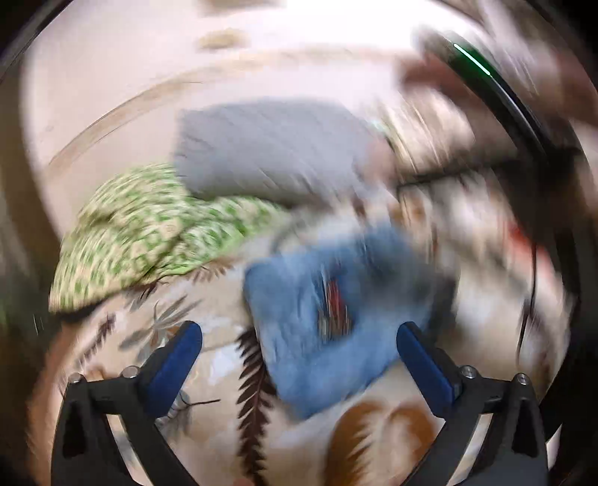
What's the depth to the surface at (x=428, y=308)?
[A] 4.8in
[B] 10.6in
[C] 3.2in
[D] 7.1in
D
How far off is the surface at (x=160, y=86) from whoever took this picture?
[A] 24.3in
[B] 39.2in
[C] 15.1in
A
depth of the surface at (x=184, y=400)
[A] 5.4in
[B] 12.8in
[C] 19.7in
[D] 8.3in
D
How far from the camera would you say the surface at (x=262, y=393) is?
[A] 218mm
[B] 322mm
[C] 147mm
A
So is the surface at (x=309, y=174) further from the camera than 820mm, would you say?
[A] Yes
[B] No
B
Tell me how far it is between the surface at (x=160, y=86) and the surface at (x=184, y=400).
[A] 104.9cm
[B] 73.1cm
A
